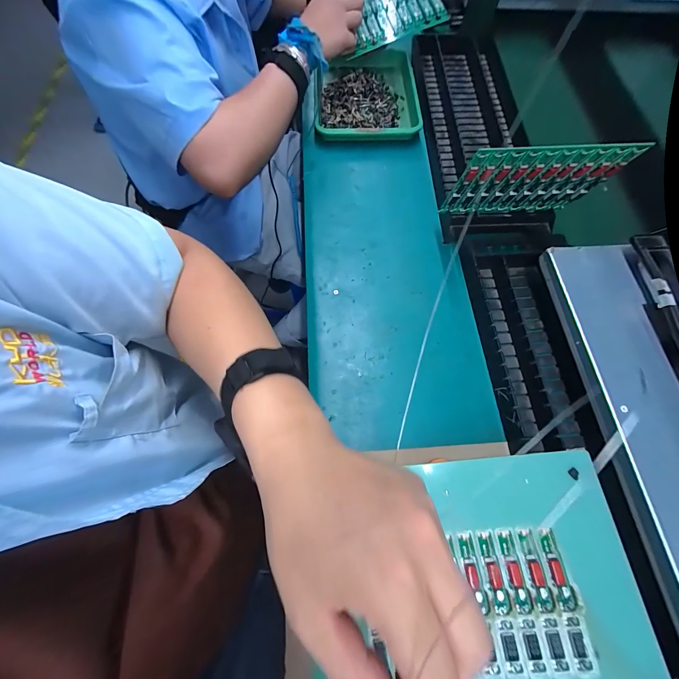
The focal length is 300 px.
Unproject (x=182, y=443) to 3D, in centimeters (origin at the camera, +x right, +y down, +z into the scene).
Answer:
(-14.2, 9.4, 27.4)

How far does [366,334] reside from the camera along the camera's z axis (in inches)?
14.36

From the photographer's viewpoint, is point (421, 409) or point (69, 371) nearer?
point (69, 371)

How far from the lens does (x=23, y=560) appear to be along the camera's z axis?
154 millimetres

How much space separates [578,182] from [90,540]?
536 millimetres

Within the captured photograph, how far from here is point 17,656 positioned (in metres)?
0.162

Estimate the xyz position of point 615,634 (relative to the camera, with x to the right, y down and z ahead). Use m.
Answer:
(0.213, 0.227, 0.233)

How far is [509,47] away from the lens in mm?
604

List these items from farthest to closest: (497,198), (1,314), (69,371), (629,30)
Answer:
1. (629,30)
2. (497,198)
3. (69,371)
4. (1,314)

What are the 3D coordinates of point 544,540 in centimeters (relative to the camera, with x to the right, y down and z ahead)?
(17.3, 16.9, 25.5)

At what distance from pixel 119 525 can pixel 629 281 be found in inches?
21.48

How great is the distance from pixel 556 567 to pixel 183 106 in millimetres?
593

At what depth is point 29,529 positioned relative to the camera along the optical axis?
13.0 cm

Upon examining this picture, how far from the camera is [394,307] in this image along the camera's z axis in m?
0.385

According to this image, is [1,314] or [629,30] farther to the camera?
[629,30]

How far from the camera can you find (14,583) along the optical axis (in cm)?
15.3

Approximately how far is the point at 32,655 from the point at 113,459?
10.5cm

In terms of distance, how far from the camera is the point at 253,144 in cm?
37.9

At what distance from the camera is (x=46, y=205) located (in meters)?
0.188

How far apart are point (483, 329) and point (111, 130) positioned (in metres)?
0.673

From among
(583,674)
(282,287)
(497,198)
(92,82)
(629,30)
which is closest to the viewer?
(583,674)

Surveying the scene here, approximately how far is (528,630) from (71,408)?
0.361 meters

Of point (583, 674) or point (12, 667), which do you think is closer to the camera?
point (12, 667)
